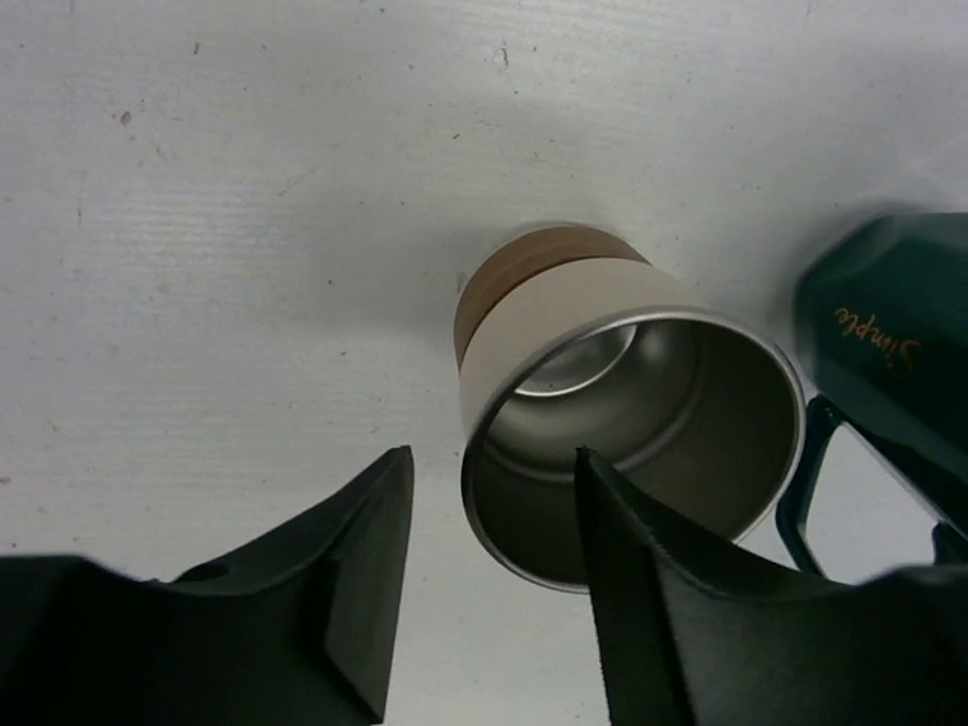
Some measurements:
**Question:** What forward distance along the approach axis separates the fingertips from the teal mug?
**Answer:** 0.037 meters or so.

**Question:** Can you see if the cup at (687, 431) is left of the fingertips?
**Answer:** no

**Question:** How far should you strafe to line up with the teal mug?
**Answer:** About 0.108 meters right.

